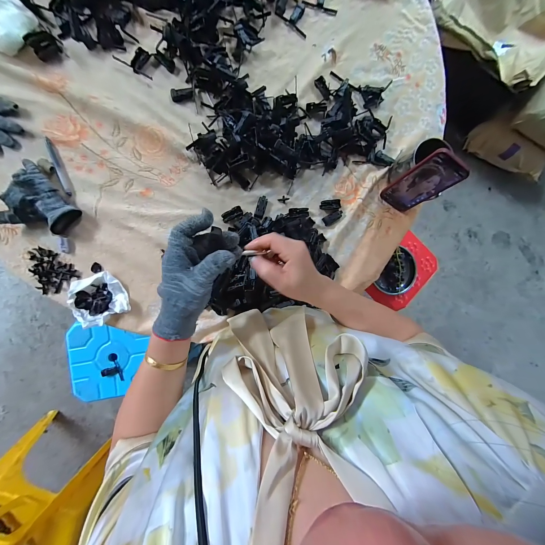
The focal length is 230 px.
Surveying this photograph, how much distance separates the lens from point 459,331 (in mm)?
1480

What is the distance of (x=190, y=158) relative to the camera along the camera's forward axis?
509 mm

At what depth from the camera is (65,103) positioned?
483 millimetres

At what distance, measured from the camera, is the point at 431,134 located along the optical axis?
58.0 cm

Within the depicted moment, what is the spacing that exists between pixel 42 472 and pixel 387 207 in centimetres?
200.7

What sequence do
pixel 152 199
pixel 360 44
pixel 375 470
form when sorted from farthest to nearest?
pixel 360 44 > pixel 152 199 > pixel 375 470

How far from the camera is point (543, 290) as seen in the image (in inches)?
63.89

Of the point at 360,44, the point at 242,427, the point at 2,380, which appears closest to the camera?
the point at 242,427

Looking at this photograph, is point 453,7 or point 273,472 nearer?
point 273,472

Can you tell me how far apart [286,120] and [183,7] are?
0.308 meters

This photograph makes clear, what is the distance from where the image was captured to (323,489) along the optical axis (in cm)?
17.3

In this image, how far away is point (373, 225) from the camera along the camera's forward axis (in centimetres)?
56.7

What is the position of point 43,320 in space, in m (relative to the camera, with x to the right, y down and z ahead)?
(-1.229, 0.257, 1.260)

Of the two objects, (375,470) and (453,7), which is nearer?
(375,470)

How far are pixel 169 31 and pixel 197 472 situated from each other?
71.3cm

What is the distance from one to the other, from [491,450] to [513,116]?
6.613 feet

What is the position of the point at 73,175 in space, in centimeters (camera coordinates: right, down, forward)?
(-41.3, -20.1, 48.8)

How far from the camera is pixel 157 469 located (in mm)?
226

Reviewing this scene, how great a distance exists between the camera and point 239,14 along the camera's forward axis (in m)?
0.523

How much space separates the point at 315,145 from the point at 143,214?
0.406m

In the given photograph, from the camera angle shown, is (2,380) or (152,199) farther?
(2,380)

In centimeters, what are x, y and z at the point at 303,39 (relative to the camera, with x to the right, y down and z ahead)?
(7.2, -54.4, 54.8)

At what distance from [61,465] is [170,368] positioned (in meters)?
1.667
